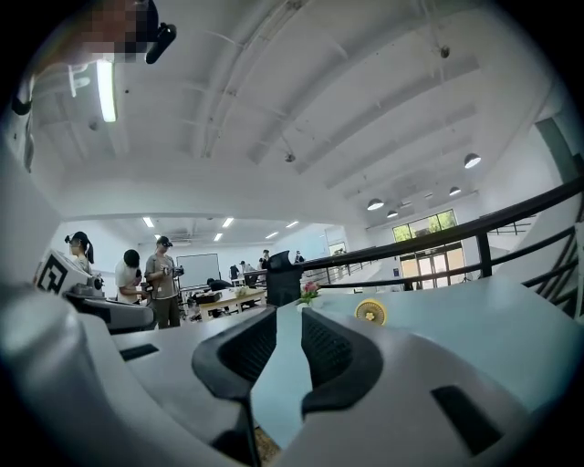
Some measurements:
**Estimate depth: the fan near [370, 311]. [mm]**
Estimated at 279 mm.

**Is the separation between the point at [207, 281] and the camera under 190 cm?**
no

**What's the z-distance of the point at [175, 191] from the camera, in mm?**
About 1922 mm from the camera.

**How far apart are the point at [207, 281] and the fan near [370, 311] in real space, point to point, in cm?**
approx 364.5 cm

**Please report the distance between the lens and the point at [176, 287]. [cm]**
I'd estimate 164.6 cm.

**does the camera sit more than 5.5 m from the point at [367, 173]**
no

